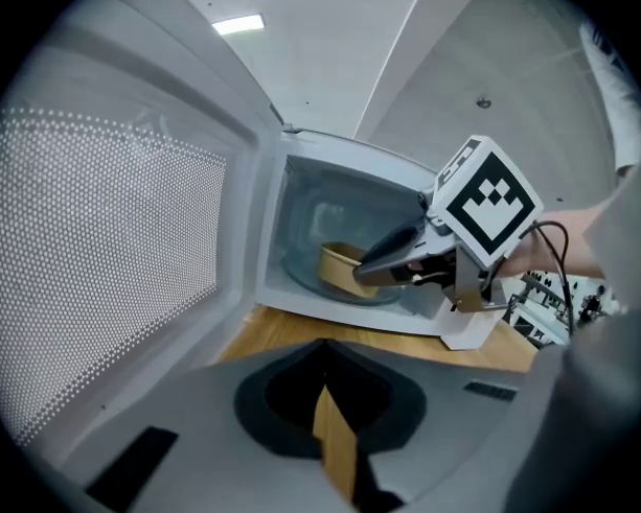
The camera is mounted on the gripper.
Range to the spot at (200, 307)?
A: 0.205 m B: 0.106 m
B: 0.106 m

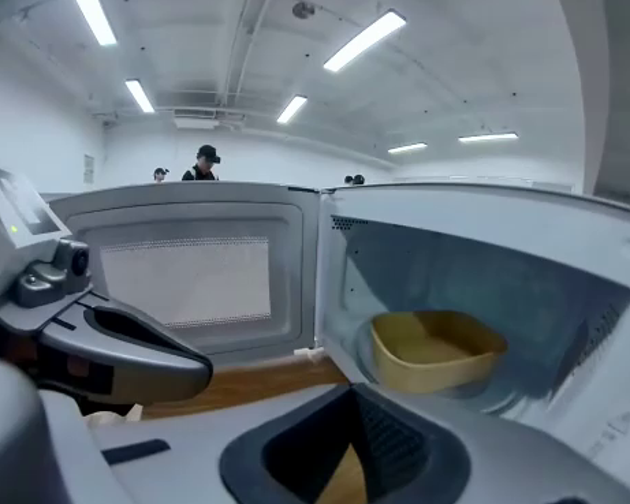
Range to the spot at (269, 364)?
A: 0.277 m B: 0.171 m C: 0.449 m D: 0.726 m
A: 0.277 m

